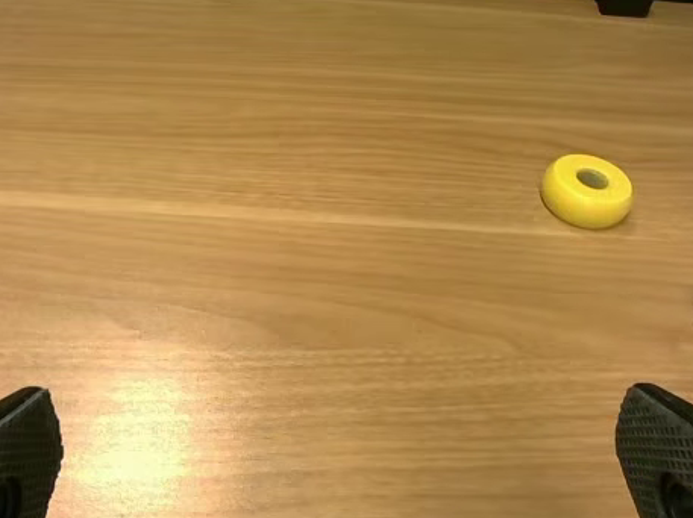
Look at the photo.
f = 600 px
I'm checking: point (529, 141) further than 20 centimeters from the camera?
1) No
2) Yes
=> 2
Is point (408, 127) more distant from the camera than 60 centimeters?
1) No
2) Yes
=> 1
In terms of depth, which comes first from the camera: point (179, 117) or point (163, 50)?
1) point (179, 117)
2) point (163, 50)
=> 1
Figure out whether point (407, 452) or point (29, 408) is nearer the camera.
1) point (29, 408)
2) point (407, 452)
=> 1
What's the spatial distance between point (408, 127) and point (179, 117)?
1) 60.8 centimeters
2) 14.5 centimeters
3) 37.7 centimeters
4) 23.4 centimeters
=> 2
the depth at point (567, 167)?
1) 16.2 centimeters
2) 33.1 centimeters
3) 138.4 centimeters
4) 67.7 centimeters
=> 2
